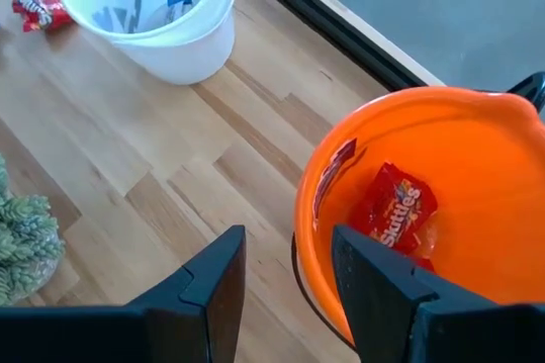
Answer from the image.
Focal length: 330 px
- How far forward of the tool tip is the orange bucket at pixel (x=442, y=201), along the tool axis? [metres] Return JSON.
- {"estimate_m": 0.172}
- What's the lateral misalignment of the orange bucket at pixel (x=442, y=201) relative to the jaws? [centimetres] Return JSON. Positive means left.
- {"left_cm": -15.0}
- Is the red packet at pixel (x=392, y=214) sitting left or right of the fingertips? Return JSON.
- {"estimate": "right"}
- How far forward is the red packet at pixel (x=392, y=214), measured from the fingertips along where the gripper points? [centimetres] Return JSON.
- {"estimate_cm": 16.9}
